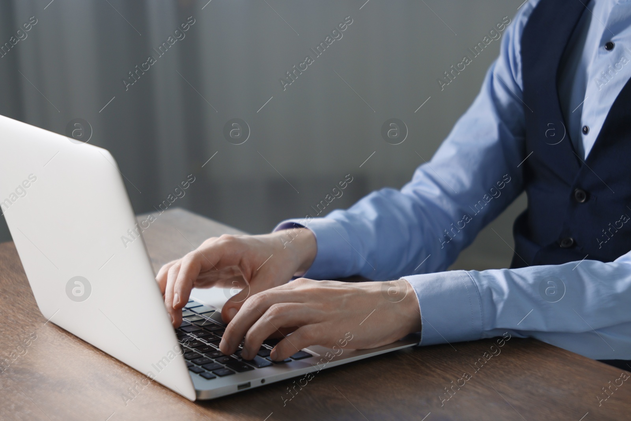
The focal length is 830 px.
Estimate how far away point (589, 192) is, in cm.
90.8
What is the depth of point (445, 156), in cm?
106.1
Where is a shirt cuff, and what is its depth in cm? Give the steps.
Pixel: (326, 247)
Edges: (304, 219), (346, 275)
Apparent span = √((346 − 304)² + (275 − 219)²) = 70 px
Physical span ≈ 7.6 cm
Depth = focal length × physical span / apparent span = 830 × 7.6 / 70 = 90.1 cm
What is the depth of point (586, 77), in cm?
95.9
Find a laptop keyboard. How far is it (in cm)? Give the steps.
Pixel: (208, 351)
Edges: (175, 329), (308, 357)
Apparent span = √((308 − 175)² + (357 − 329)²) = 136 px
Physical span ≈ 11.1 cm
Depth = focal length × physical span / apparent span = 830 × 11.1 / 136 = 67.7 cm
